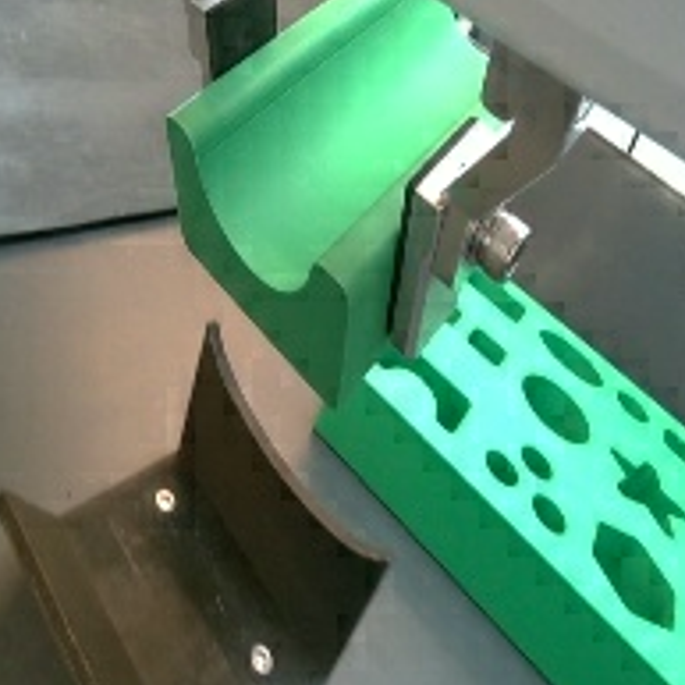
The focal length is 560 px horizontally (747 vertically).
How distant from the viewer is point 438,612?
31.9 cm

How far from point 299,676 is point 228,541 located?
0.198 feet

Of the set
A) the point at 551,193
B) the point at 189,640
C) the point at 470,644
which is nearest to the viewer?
the point at 189,640

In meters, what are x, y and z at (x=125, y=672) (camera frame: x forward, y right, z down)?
(0.214, -0.086, 0.099)

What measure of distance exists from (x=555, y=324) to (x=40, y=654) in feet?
1.396

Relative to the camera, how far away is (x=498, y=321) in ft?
1.485

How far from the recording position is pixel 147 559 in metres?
0.256

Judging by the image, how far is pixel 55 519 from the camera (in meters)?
0.245

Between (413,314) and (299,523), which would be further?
(299,523)

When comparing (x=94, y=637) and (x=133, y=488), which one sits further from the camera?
(x=133, y=488)

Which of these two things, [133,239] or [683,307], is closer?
[133,239]

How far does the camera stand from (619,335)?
1.840ft

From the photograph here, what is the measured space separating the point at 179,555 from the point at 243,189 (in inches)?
6.77

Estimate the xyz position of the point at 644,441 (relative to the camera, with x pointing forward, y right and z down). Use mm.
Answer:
(426, 222, 55)

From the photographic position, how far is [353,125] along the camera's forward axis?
0.503ft

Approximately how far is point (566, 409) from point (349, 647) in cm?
23.1

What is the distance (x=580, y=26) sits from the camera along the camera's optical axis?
0.221 ft

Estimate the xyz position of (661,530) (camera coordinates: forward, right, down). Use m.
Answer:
(0.363, 0.200, 0.089)

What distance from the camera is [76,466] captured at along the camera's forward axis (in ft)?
0.909

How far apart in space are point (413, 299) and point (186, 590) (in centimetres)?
18.5

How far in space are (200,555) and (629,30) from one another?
252mm

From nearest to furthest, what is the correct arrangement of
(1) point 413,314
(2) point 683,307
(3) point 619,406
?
(1) point 413,314
(3) point 619,406
(2) point 683,307

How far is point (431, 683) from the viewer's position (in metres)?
0.289
